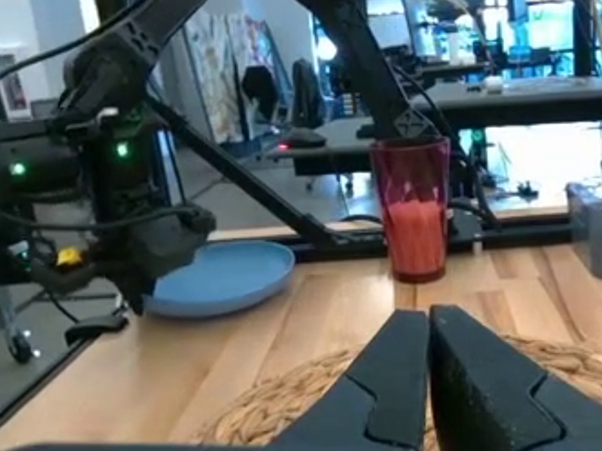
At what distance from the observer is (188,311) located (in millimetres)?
634

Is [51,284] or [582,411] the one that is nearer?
[582,411]

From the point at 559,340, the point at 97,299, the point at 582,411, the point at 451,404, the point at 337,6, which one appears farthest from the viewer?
the point at 97,299

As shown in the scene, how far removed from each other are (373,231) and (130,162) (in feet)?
1.201

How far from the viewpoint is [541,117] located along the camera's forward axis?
1154 millimetres

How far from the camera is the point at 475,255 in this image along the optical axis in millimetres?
729

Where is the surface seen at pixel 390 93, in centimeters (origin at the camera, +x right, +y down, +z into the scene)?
(10.2, -15.0, 66.7)

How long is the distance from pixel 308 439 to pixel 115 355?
57.6 centimetres

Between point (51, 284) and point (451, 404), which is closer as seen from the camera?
point (451, 404)

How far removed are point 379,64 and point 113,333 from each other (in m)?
0.407

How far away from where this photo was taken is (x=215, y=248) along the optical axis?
0.789m

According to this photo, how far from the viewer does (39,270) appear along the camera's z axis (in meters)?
0.564

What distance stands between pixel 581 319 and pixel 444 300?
0.454 ft

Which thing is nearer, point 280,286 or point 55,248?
point 55,248

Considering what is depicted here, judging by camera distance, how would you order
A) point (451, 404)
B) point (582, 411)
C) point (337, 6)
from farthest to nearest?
point (337, 6), point (451, 404), point (582, 411)

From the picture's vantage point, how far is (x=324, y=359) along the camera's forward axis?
0.516 metres

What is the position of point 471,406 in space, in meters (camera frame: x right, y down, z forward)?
(0.022, 0.023, 0.075)

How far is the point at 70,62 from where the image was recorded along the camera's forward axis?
1.767ft

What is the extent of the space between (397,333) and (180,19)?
53.7 centimetres

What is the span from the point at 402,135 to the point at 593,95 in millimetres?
674

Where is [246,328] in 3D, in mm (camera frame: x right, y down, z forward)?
(-53, 104, 614)

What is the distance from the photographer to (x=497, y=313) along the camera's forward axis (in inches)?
22.08

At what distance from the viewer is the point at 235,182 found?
2.548 ft
